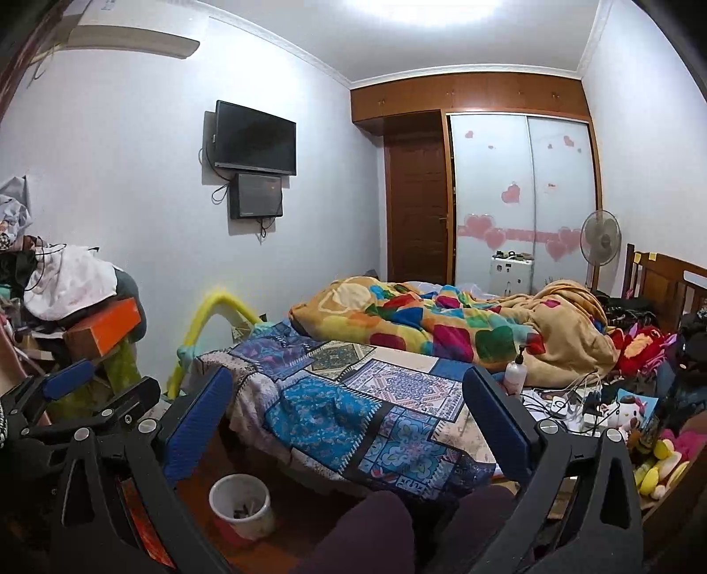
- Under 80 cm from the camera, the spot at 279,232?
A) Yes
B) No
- B
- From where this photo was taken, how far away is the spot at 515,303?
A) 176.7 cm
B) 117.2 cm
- B
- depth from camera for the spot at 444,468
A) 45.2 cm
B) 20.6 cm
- A
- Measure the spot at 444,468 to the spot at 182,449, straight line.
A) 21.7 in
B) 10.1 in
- A
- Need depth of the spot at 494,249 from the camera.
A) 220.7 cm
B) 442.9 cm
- A
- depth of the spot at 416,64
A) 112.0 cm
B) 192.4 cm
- B
